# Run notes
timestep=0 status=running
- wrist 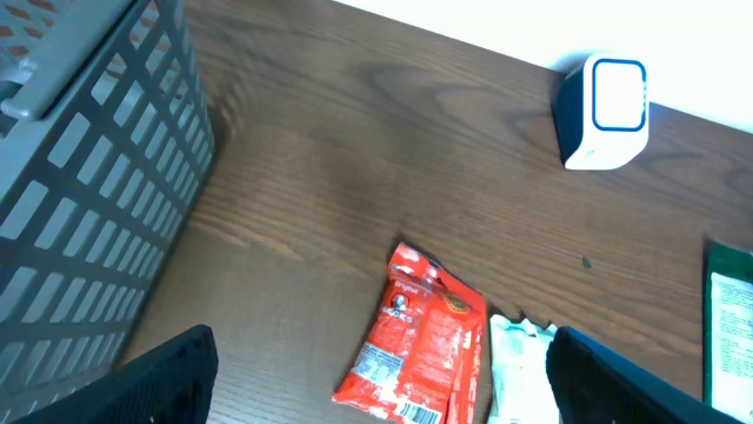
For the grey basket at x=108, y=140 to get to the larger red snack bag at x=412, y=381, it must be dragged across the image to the right.
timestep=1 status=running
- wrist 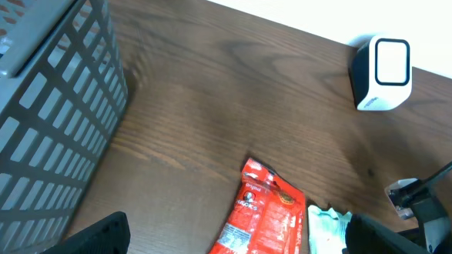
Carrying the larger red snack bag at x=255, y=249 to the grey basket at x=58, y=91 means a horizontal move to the left in the frame.
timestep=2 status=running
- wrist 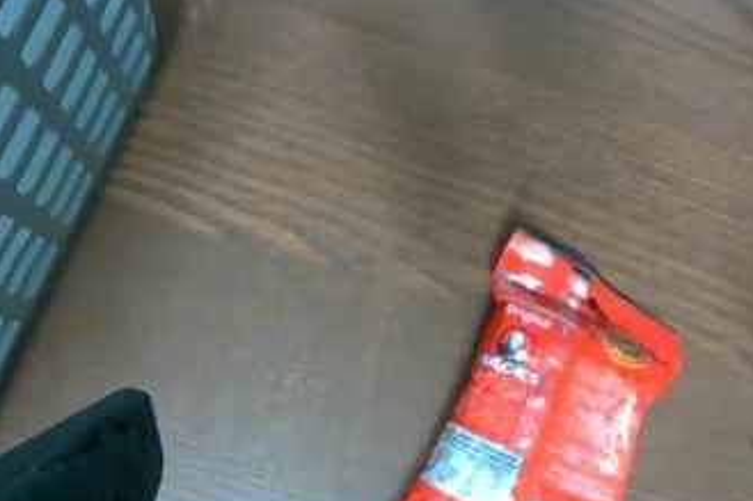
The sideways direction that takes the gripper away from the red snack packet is left.
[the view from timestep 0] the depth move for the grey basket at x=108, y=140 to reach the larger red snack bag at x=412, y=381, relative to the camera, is farther
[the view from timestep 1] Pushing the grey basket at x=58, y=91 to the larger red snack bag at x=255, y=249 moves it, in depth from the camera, farther
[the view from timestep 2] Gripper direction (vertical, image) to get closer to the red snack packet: down.
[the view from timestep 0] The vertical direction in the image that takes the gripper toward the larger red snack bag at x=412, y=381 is down.
